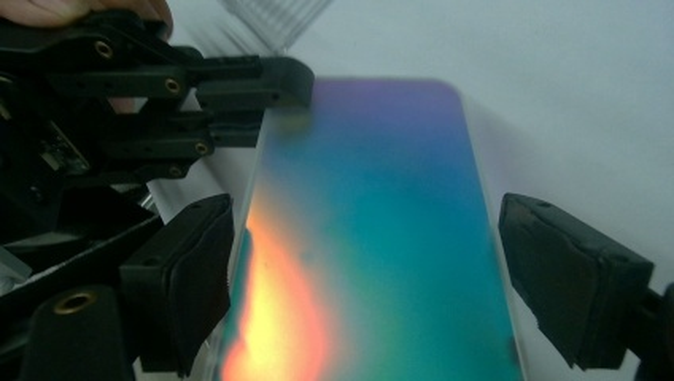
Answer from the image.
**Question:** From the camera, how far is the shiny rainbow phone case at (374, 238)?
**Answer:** That's 9.4 cm.

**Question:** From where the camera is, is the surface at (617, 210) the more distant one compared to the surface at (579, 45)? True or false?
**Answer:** false

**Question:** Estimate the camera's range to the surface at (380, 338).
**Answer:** About 8.4 cm.

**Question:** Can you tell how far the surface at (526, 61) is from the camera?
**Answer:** 16.2 cm from the camera.

